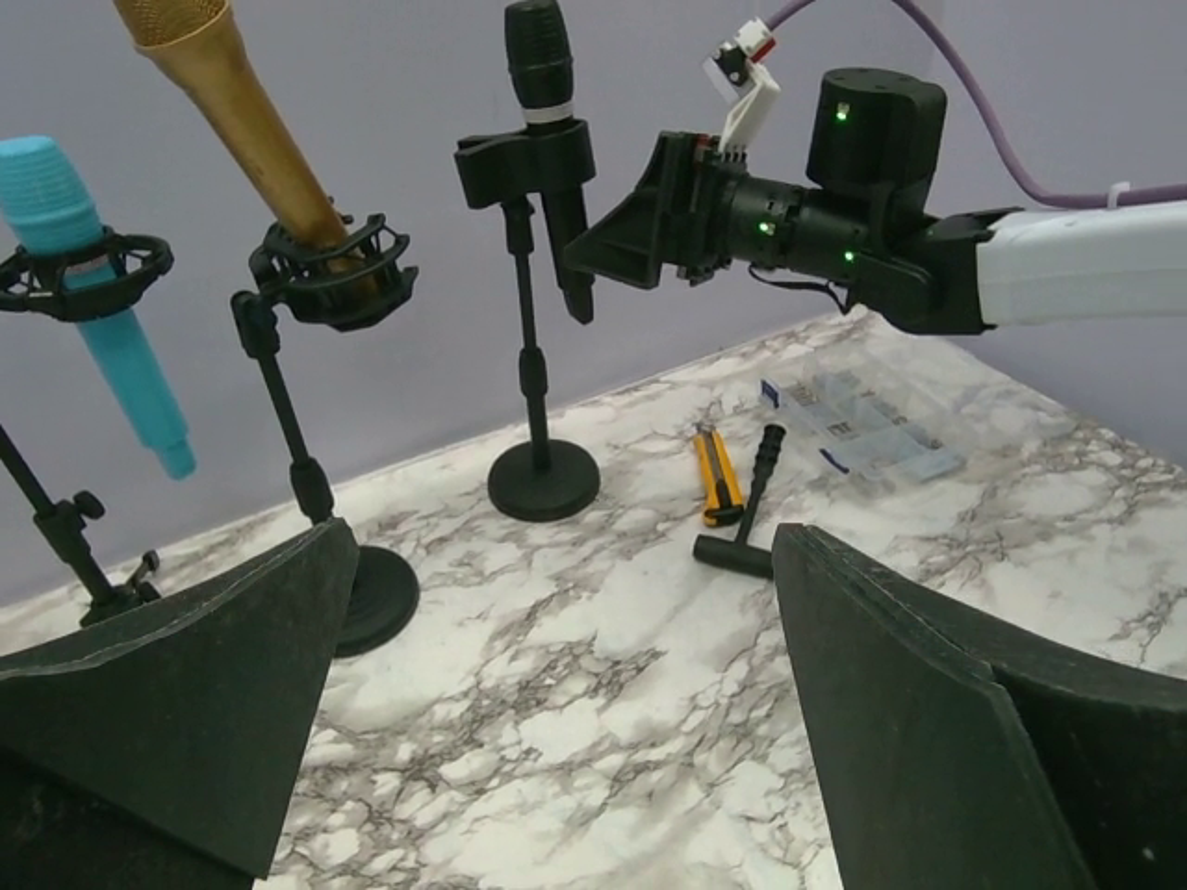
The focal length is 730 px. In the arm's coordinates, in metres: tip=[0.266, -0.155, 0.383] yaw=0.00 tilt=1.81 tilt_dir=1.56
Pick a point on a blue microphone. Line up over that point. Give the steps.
Blue microphone: at (47, 204)
Where the gripper would land: below the image
Error right in the image ~ -0.301 m
Error up in the image ~ 0.299 m
Image right, in the arm's axes = (cos(yaw), sin(yaw)) = (cos(0.00), sin(0.00)) = (1.000, 0.000)
Image up, in the arm's axes = (-sin(yaw), cos(yaw)) = (0.000, 1.000)
Move = error right * image right + error up * image up = -0.301 * (1.000, 0.000) + 0.299 * (0.000, 1.000) = (-0.301, 0.299) m
New position = tip + move = (0.266, -0.155) + (-0.301, 0.299) = (-0.035, 0.144) m
Distance to move = sqrt((-0.301)**2 + 0.299**2) = 0.424 m
Lined up already (within 0.02 m)? 0.424 >= 0.02, so no
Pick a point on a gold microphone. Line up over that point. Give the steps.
Gold microphone: at (191, 38)
Where the gripper would land: below the image
Error right in the image ~ -0.182 m
Error up in the image ~ 0.281 m
Image right, in the arm's axes = (cos(yaw), sin(yaw)) = (cos(0.00), sin(0.00)) = (1.000, 0.000)
Image up, in the arm's axes = (-sin(yaw), cos(yaw)) = (0.000, 1.000)
Move = error right * image right + error up * image up = -0.182 * (1.000, 0.000) + 0.281 * (0.000, 1.000) = (-0.182, 0.281) m
New position = tip + move = (0.266, -0.155) + (-0.182, 0.281) = (0.084, 0.126) m
Distance to move = sqrt((-0.182)**2 + 0.281**2) = 0.335 m
Lined up already (within 0.02 m)? 0.335 >= 0.02, so no
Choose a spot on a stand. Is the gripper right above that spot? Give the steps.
Stand: at (293, 277)
Where the gripper would land: below the image
Error right in the image ~ -0.183 m
Error up in the image ~ 0.317 m
Image right, in the arm's axes = (cos(yaw), sin(yaw)) = (cos(0.00), sin(0.00)) = (1.000, 0.000)
Image up, in the arm's axes = (-sin(yaw), cos(yaw)) = (0.000, 1.000)
Move = error right * image right + error up * image up = -0.183 * (1.000, 0.000) + 0.317 * (0.000, 1.000) = (-0.183, 0.317) m
New position = tip + move = (0.266, -0.155) + (-0.183, 0.317) = (0.083, 0.162) m
Distance to move = sqrt((-0.183)**2 + 0.317**2) = 0.366 m
Lined up (within 0.02 m)? 0.366 >= 0.02, so no
